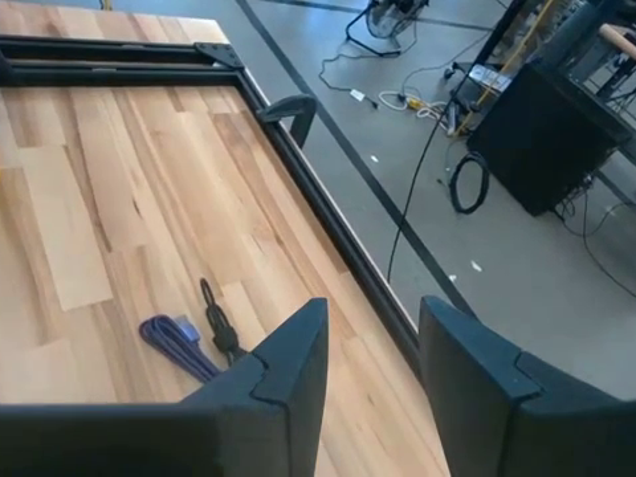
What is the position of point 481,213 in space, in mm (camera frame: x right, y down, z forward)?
(839, -125, 2165)

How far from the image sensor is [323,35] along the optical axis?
2.803 m

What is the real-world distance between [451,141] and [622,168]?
3.377 ft

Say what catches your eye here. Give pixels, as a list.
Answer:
- blue cable [179, 347]

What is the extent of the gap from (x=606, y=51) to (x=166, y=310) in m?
2.702

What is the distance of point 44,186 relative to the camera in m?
0.450

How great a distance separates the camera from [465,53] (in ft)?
11.256

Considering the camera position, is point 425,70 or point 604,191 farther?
point 425,70

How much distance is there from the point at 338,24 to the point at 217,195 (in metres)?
2.863

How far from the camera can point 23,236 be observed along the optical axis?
1.347 ft

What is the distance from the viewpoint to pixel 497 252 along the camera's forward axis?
202.1 centimetres

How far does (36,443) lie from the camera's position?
36 mm

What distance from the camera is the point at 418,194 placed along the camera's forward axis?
2.089 m

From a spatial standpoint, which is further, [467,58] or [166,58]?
[467,58]

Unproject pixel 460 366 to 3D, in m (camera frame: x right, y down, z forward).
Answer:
(0.027, 0.024, 0.079)

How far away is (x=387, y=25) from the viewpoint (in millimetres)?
2935

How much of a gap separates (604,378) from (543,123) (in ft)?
4.077

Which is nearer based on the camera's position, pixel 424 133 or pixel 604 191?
pixel 424 133
